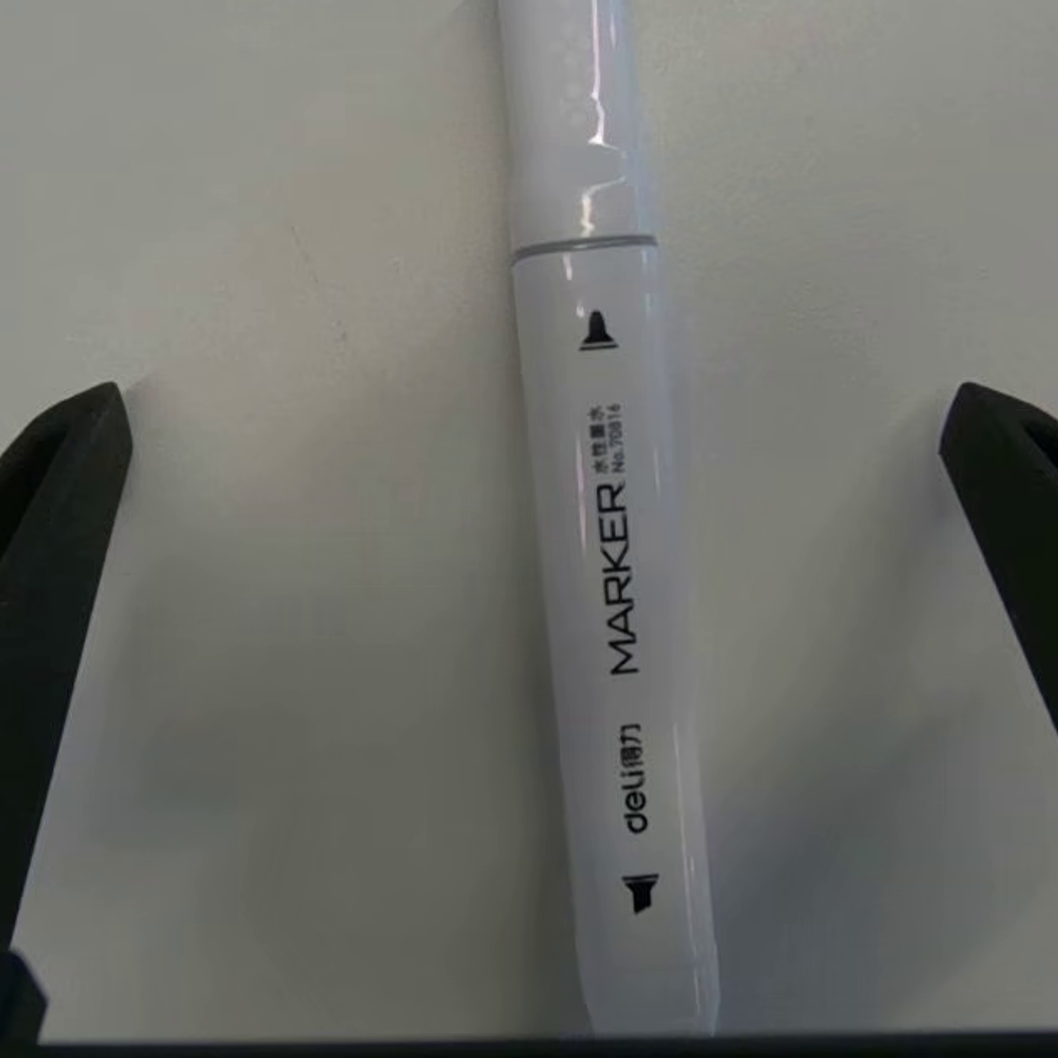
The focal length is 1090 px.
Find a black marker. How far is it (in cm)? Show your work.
Pixel: (614, 522)
Edge pixels: (532, 479), (682, 465)
Apparent size = √((682 - 532)² + (479 - 465)²) = 151 px
Physical size ≈ 1.6 cm
Depth = focal length · physical size / apparent size = 1090 · 1.6 / 151 = 11.5 cm
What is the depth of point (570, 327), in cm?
11.6
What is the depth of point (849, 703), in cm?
13.0
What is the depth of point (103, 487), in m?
0.11
